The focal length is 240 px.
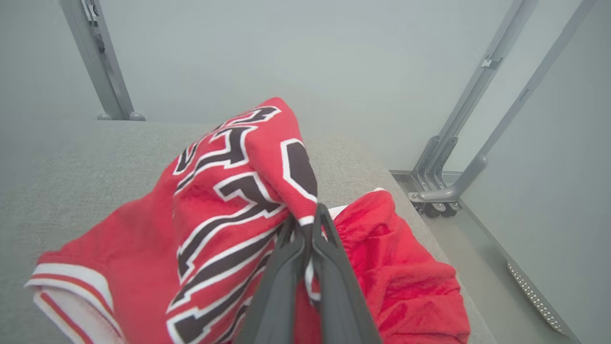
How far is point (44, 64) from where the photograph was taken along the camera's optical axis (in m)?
0.519

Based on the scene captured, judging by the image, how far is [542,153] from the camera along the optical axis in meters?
0.557

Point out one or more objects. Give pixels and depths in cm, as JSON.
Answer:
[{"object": "jersey", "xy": [224, 190], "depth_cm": 9.2}]

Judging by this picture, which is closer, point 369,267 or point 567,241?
point 369,267

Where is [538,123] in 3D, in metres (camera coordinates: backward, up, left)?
(-0.564, 0.166, -0.584)

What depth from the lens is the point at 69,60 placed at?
0.526 meters

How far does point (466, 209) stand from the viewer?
78.8cm

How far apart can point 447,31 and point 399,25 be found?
137 mm

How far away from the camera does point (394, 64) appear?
0.640 m

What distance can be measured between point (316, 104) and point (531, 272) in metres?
0.733

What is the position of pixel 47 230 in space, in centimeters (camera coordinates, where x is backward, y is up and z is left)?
(-20.7, -3.7, 23.8)

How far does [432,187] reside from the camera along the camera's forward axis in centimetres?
90.1

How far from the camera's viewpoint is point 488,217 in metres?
0.708

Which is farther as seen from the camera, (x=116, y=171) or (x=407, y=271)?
(x=116, y=171)

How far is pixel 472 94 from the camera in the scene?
719 millimetres

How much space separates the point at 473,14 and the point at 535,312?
0.801 meters

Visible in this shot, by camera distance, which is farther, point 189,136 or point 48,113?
point 48,113

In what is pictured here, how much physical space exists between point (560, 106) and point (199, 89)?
886 mm
